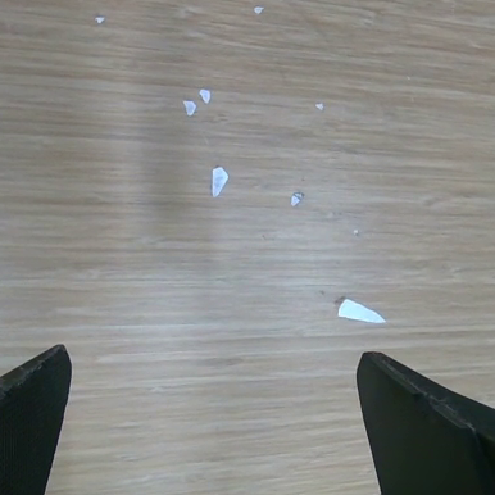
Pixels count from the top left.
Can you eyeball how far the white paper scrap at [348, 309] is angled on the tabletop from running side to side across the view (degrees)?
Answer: 14°.
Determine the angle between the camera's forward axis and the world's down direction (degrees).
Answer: 19°.
